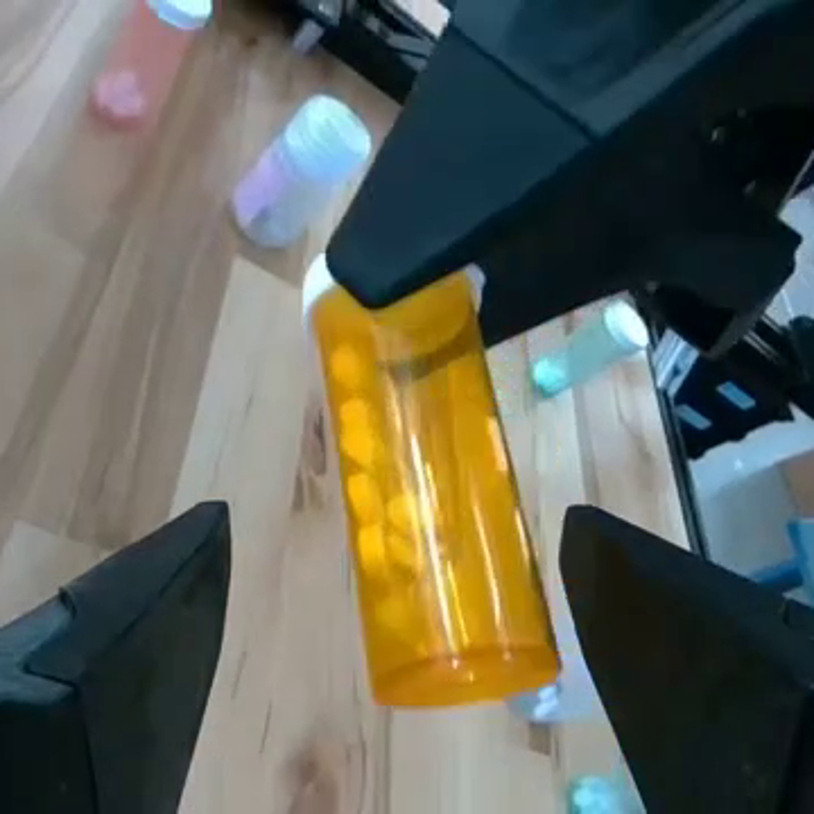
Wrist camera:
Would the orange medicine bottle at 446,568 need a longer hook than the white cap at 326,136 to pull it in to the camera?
No
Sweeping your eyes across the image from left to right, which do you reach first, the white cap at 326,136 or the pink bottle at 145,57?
The pink bottle
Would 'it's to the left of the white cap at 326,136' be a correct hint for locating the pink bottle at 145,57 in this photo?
Yes
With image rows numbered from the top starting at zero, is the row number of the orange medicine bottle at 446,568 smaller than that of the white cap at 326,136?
No
